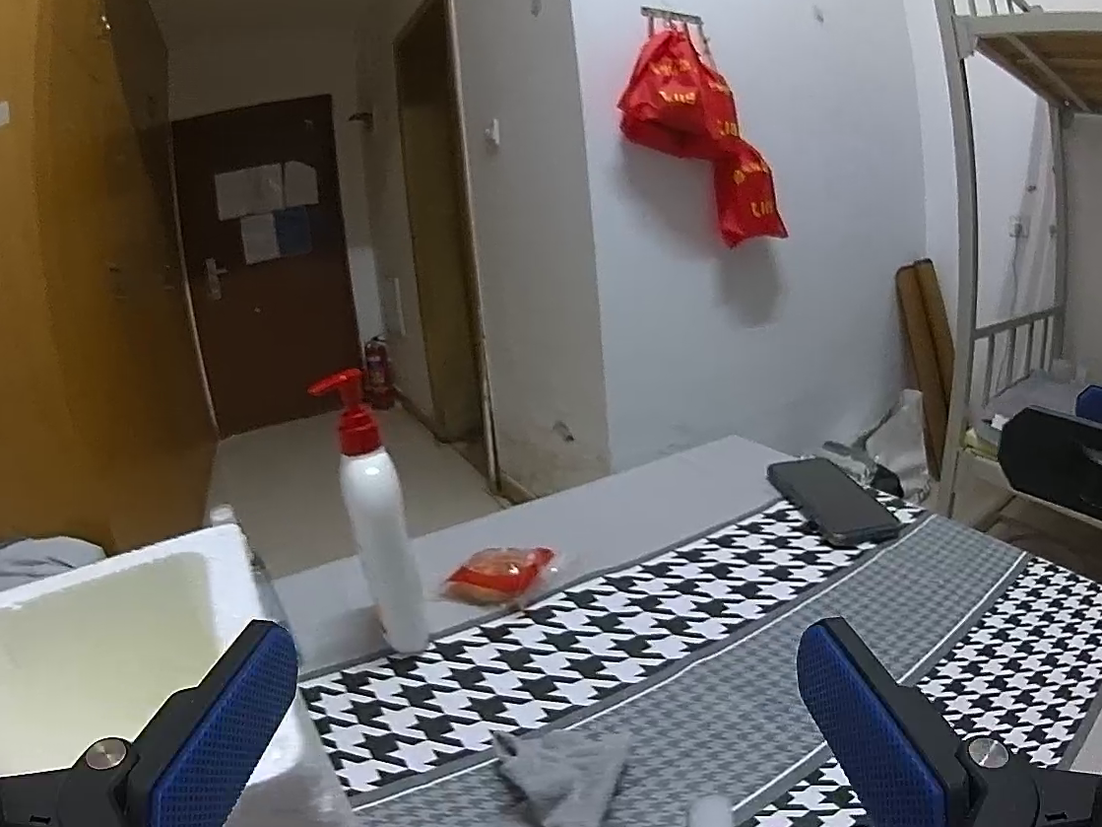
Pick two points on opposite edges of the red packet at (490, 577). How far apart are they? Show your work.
Physical size ≈ 7.7 cm
Opposite edges: (448, 577), (543, 577)
Size in pixels = 543 − 448 = 95 px
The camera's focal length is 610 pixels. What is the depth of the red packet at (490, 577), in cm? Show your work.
Depth = focal length × physical size ÷ size in pixels = 610 × 7.7 ÷ 95 = 49.4 cm
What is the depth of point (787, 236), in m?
1.579
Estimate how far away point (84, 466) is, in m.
1.090
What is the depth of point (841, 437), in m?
2.046
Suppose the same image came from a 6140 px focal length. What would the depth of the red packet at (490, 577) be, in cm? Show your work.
Depth = focal length × physical size ÷ size in pixels = 6140 × 7.7 ÷ 95 = 497.7 cm
